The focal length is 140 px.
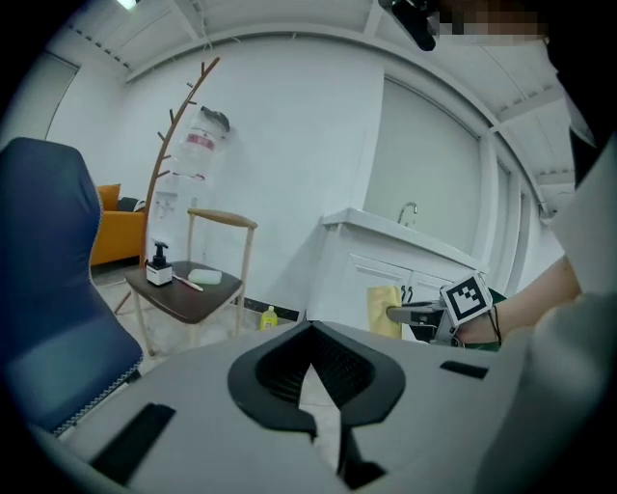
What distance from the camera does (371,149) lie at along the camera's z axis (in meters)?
0.90

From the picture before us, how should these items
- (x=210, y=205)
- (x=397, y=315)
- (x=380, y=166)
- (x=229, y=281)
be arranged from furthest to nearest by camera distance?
(x=380, y=166) → (x=210, y=205) → (x=229, y=281) → (x=397, y=315)

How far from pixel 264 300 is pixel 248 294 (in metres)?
0.13

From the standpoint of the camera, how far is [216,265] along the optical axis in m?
1.00

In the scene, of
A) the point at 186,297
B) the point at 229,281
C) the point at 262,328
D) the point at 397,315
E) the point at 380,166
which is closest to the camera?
the point at 397,315

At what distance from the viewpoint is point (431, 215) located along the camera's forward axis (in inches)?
43.42

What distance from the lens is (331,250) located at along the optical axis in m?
0.56

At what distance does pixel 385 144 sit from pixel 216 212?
137.9cm

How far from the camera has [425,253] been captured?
50.5 centimetres

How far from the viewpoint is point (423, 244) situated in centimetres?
47.0

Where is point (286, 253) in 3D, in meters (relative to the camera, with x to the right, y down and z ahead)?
(-0.148, 0.039, 0.993)

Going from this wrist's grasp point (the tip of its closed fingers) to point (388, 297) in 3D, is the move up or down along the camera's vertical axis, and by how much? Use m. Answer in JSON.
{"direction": "down", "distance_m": 0.055}

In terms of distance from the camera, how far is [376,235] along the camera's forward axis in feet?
1.61

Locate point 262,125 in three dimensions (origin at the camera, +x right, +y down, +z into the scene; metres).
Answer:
(-0.337, -0.902, 0.865)

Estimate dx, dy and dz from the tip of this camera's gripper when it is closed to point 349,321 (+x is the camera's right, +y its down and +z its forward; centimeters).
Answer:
(15.9, 24.8, 43.1)

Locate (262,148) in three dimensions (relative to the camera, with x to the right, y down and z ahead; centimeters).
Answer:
(-32.3, -70.8, 89.1)

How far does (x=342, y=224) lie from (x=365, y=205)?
724mm

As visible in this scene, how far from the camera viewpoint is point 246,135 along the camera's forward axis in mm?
874

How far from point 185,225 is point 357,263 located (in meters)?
0.98

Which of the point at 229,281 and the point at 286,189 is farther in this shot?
the point at 286,189

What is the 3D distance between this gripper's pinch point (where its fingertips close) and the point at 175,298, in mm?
486

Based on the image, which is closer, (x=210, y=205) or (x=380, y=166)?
(x=210, y=205)

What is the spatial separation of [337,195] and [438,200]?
41.82 inches

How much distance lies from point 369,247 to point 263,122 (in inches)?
45.16

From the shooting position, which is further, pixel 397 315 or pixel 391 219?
pixel 391 219

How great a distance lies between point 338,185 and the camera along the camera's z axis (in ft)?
3.06

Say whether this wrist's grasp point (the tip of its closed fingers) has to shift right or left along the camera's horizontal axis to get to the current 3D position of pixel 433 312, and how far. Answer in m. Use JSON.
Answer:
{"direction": "right", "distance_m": 0.210}
